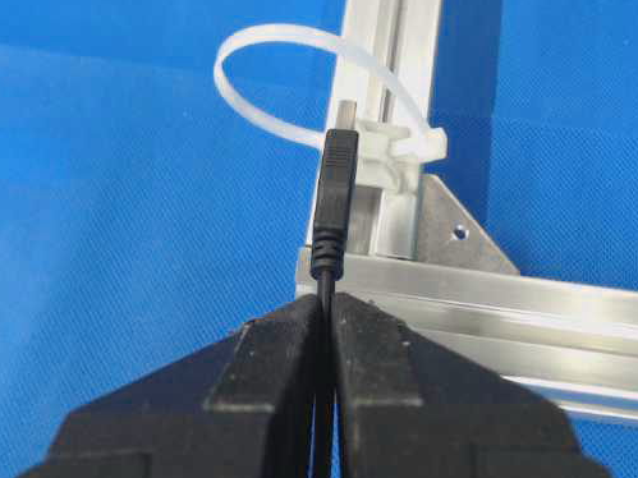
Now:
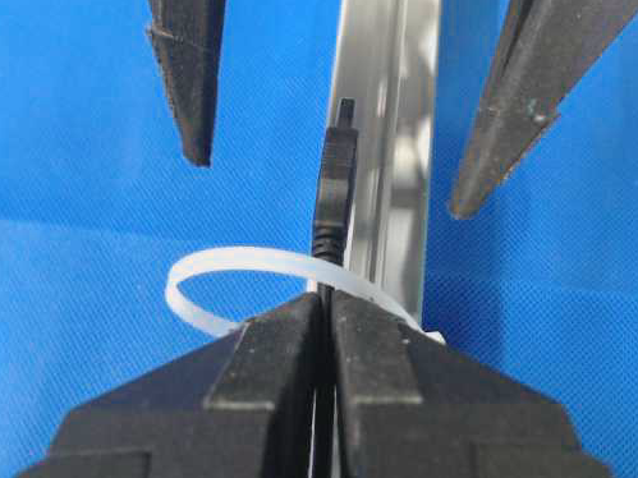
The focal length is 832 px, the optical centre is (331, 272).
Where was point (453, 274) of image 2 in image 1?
[451, 111]
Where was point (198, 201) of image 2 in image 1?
hidden
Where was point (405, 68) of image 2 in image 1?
out of view
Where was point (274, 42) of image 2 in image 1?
out of view
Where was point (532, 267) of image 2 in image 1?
[525, 107]
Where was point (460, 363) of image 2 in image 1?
on the gripper
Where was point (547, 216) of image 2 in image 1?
[542, 63]
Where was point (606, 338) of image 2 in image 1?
[592, 168]
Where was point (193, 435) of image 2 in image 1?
on the gripper
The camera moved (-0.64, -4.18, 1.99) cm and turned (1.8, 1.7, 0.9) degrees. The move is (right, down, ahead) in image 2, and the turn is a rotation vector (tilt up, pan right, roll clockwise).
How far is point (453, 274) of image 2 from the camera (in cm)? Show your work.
In image 1: (451, 111)
Lens distortion: small
Corrected for the turn = (451, 111) rotated by (-1.8, -1.7, -0.9) degrees = (423, 137)
Shift in y = 137 − 274 = -137 px
Pixels from centre = 137 − 272 = -135 px
Depth = (focal length × move down − pixels from centre × move ahead) ÷ shift = (832 × (-4.18) − (-135) × 1.99) ÷ (-137) = (-3477.76 − (-268.65)) ÷ (-137) = -3209.11 ÷ (-137) = 23.4 cm
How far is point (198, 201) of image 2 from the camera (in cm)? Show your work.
In image 1: hidden, so can't triangulate
Estimated depth ≈ 24.4 cm
